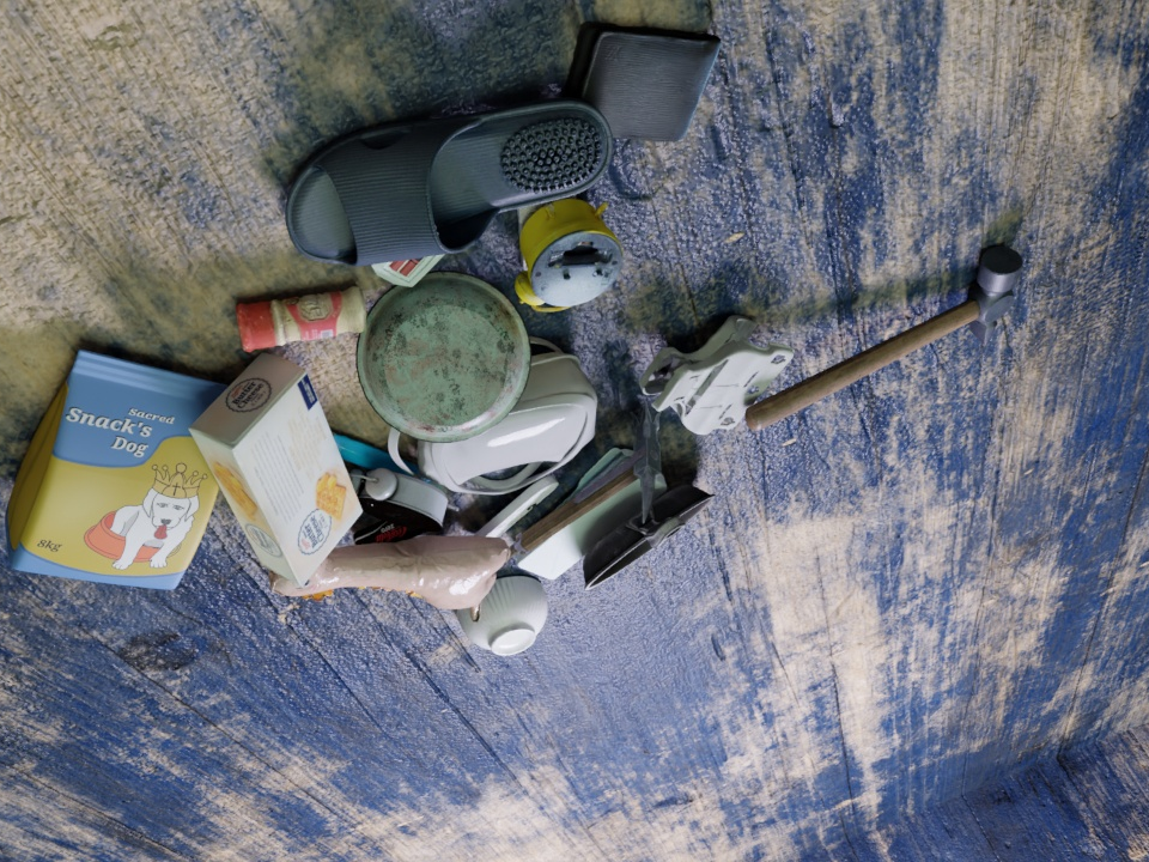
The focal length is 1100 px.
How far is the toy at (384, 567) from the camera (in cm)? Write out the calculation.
Opposite edges: (273, 577), (495, 577)
Real size across the view ≈ 24.3 cm
Size in the image = 495 − 273 = 222 px
Distance = focal length × real size ÷ size in the image = 1100 × 24.3 ÷ 222 = 120.4 cm
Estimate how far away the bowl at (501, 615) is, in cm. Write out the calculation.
Opposite edges: (455, 612), (548, 612)
Real size across the view ≈ 11.7 cm
Size in the image = 548 − 455 = 93 px
Distance = focal length × real size ÷ size in the image = 1100 × 11.7 ÷ 93 = 138.4 cm
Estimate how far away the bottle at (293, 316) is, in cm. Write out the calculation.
Opposite edges: (238, 329), (366, 311)
Real size across the view ≈ 11.1 cm
Size in the image = √((366 − 238)² + (329 − 311)²) = 129 px
Distance = focal length × real size ÷ size in the image = 1100 × 11.1 ÷ 129 = 94.7 cm
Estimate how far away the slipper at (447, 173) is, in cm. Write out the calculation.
Opposite edges: (286, 208), (610, 161)
Real size across the view ≈ 24.9 cm
Size in the image = √((610 − 286)² + (208 − 161)²) = 327 px
Distance = focal length × real size ÷ size in the image = 1100 × 24.9 ÷ 327 = 83.8 cm
